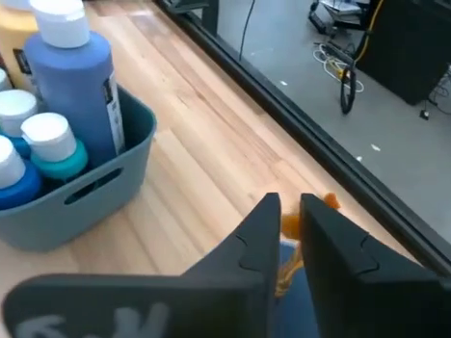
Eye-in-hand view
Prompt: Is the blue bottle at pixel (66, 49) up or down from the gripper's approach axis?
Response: Up.

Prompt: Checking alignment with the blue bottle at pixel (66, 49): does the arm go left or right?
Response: Left.

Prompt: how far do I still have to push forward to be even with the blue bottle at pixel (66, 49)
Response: 11.5 centimeters.

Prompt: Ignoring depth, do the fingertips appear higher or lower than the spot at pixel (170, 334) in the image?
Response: Higher.

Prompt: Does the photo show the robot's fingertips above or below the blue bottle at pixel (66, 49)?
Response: Below.

